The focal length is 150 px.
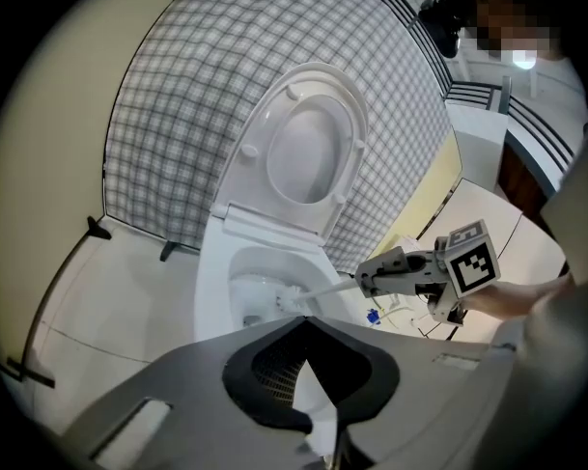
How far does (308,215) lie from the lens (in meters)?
0.449

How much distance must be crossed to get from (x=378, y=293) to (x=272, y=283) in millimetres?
311

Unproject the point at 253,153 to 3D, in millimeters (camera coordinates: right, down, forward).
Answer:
(-94, -187, 307)

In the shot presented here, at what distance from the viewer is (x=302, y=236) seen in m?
0.452

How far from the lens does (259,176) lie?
34.3 cm

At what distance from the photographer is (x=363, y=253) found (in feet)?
3.879

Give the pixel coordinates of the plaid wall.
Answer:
[170,118]

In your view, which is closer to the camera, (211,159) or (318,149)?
(318,149)

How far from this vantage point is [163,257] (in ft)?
1.910

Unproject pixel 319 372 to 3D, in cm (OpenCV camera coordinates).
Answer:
(1.6, 9.0, 7.3)

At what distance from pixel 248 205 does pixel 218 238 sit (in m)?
0.127

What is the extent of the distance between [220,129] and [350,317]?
750 millimetres

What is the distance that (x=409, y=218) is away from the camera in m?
1.128

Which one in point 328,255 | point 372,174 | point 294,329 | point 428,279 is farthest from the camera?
point 328,255

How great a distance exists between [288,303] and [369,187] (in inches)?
31.40

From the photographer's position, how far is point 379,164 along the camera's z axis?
0.742 m

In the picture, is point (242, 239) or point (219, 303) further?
point (242, 239)

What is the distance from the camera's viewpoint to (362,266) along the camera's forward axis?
255mm
